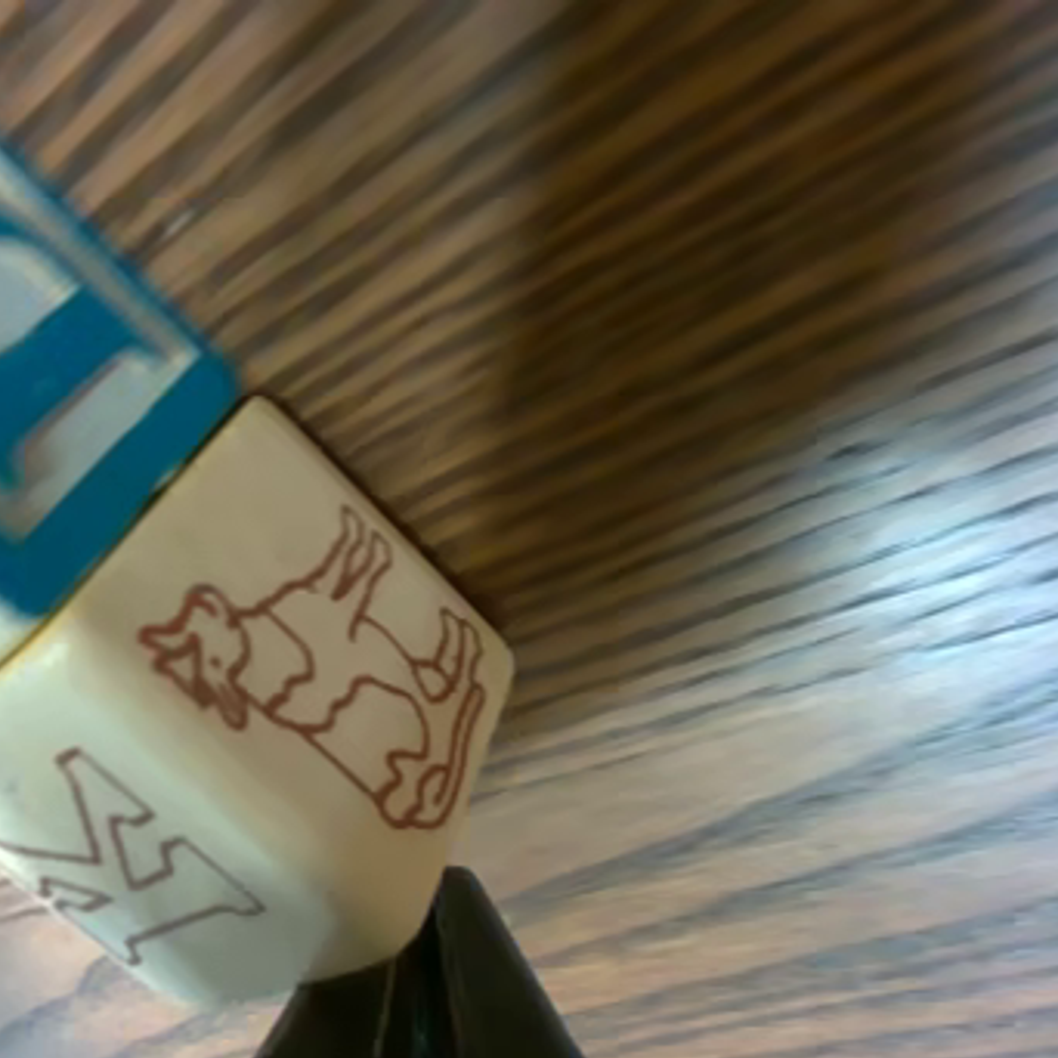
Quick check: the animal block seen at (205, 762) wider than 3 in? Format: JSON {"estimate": false}
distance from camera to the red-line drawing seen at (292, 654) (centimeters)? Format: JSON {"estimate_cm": 6.9}
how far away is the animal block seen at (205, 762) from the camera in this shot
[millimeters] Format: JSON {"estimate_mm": 62}
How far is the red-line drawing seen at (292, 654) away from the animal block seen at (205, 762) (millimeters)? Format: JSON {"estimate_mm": 10}
